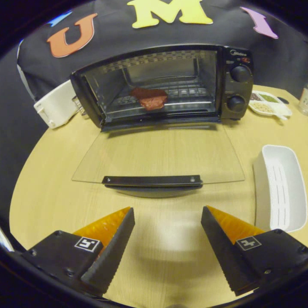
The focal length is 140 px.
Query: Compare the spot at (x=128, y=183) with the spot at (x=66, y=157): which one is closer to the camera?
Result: the spot at (x=128, y=183)
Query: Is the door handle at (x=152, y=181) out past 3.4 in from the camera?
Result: yes
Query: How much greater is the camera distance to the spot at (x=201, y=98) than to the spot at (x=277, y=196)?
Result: approx. 5.6 in
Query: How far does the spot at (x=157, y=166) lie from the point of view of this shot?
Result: approx. 9.0 in
